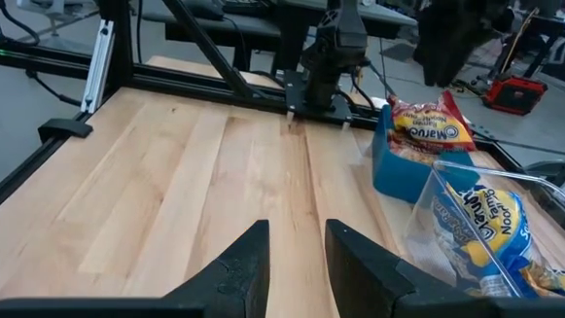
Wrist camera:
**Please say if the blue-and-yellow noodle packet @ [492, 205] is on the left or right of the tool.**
right

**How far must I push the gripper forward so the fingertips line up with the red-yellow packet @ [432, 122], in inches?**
approx. 13 inches

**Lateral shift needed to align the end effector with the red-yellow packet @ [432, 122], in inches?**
8 inches to the right

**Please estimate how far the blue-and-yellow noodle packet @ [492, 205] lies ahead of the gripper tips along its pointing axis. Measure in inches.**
approx. 7 inches

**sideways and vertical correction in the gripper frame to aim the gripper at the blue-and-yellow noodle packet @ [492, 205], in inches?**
8 inches to the right, then 3 inches down

